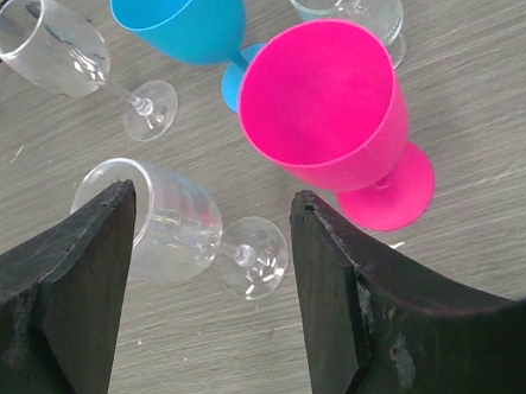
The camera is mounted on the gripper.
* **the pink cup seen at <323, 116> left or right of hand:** right
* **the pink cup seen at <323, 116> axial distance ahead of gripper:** 0.138 m
